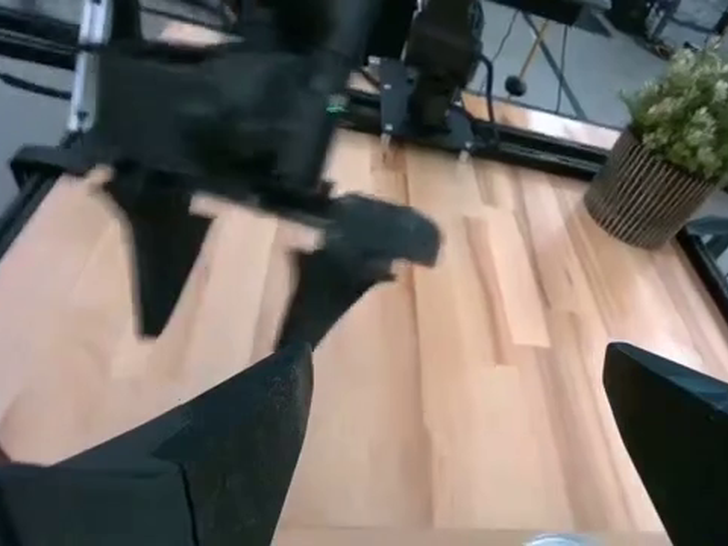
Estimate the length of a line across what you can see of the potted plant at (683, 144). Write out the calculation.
Physical size ~ 14.4 cm
Endpoints: (642, 89), (716, 188)
Size in pixels = sqrt((716 - 642)**2 + (188 - 89)**2) = 124 px
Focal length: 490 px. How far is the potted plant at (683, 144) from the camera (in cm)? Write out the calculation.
Distance = focal length * physical size / size in pixels = 490 * 14.4 / 124 = 56.9 cm
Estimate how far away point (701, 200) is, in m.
0.592
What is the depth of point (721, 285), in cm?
61.0
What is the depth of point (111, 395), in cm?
33.1
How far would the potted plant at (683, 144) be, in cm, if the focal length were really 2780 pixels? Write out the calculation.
Distance = focal length * physical size / size in pixels = 2780 * 14.4 / 124 = 322.8 cm
